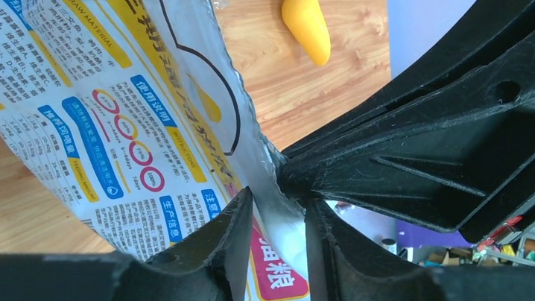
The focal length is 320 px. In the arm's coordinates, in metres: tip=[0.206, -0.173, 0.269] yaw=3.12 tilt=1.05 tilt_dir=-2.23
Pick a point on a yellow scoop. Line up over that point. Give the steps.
Yellow scoop: pixel (302, 17)
Going straight down, the gripper lands at: (94, 147)
Offset right in the image ~ 0.274 m
Offset up in the image ~ 0.181 m
Image right, in the arm's axes = (cos(yaw), sin(yaw)) = (cos(3.12), sin(3.12)) = (-1.000, 0.022)
Image up, in the arm's axes = (-sin(yaw), cos(yaw)) = (-0.022, -1.000)
Move = offset right * image right + offset up * image up = 0.274 * (-1.000, 0.022) + 0.181 * (-0.022, -1.000) = (-0.278, -0.175) m
Target = tip + move = (0.206, -0.173) + (-0.278, -0.175) = (-0.072, -0.348) m
Length of the move = sqrt((-0.278)**2 + (-0.175)**2) = 0.328 m
Lined up already (within 0.02 m)? 0.328 >= 0.02, so no
